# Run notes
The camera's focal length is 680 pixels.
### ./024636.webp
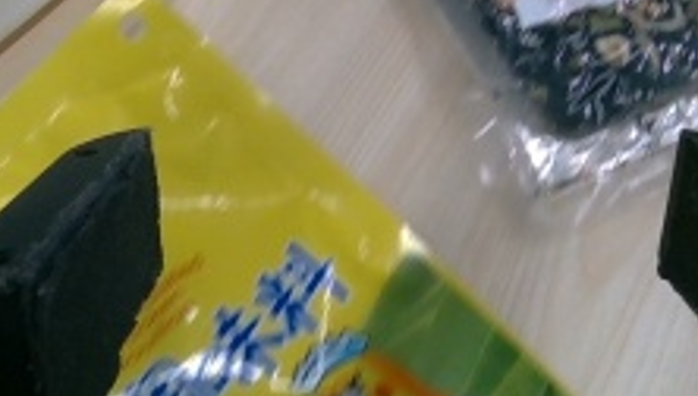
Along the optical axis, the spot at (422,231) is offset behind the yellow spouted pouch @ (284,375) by 43 millimetres.
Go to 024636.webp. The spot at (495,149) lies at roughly 207 millimetres from the camera.
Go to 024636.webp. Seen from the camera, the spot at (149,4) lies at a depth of 173 millimetres.
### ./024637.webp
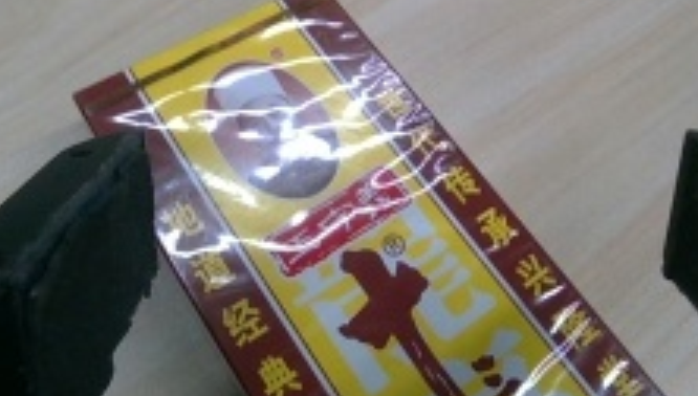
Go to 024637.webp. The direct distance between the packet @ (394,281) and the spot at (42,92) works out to 98 millimetres.
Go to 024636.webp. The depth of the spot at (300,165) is 180 millimetres.
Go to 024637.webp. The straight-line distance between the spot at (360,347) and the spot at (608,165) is 85 millimetres.
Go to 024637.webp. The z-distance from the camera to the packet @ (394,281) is 125 millimetres.
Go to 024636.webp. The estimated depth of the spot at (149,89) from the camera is 176 millimetres.
